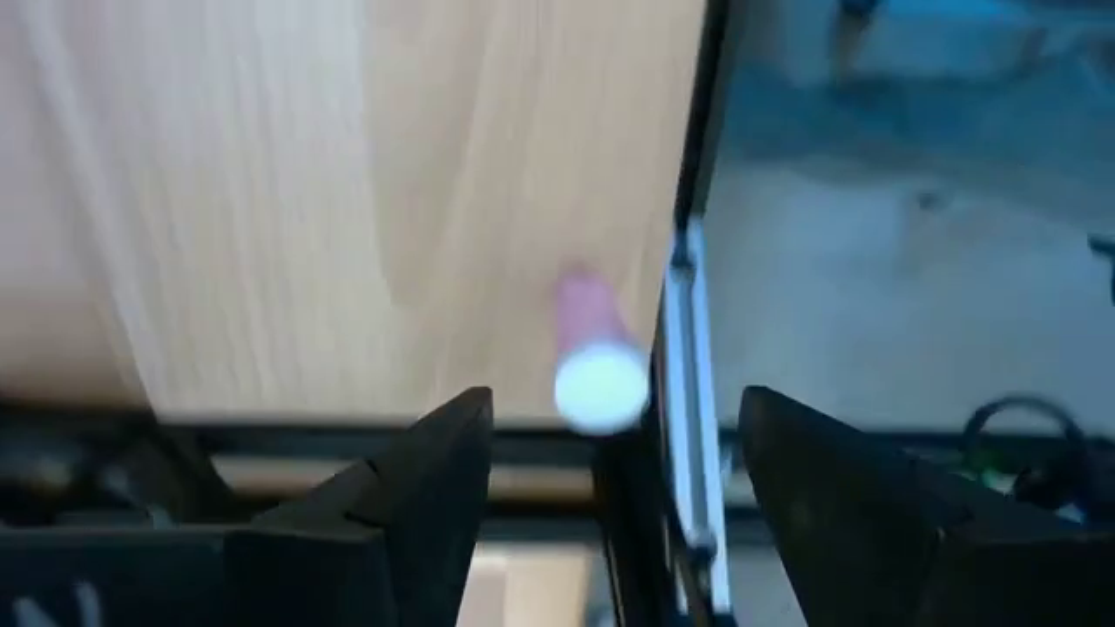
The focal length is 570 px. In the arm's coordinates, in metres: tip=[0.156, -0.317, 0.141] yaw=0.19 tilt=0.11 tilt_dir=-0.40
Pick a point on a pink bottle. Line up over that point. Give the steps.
Pink bottle: at (594, 354)
Going straight down, the gripper lands at: (564, 257)
Offset right in the picture ≈ 0.002 m
Offset up in the picture ≈ -0.009 m
Picture right, in the arm's axes = (cos(yaw), sin(yaw)) = (cos(0.19), sin(0.19)) = (0.982, 0.189)
Picture up, in the arm's axes = (-sin(yaw), cos(yaw)) = (-0.189, 0.982)
Move = offset right × picture right + offset up × picture up = 0.002 × (0.982, 0.189) + (-0.009) × (-0.189, 0.982) = (0.004, -0.008) m
New position = tip + move = (0.156, -0.317) + (0.004, -0.008) = (0.160, -0.325) m
Distance to move = √(0.004² + (-0.008)²) = 0.009 m
Lined up to begin with (within 0.02 m)? 0.009 < 0.02, so yes
